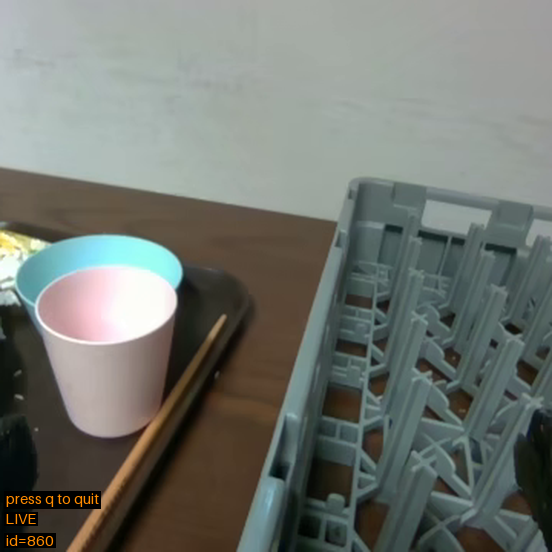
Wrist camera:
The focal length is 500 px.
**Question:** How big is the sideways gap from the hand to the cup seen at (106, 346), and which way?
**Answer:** 7.9 cm to the left

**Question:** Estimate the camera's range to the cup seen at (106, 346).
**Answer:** Roughly 24.0 cm

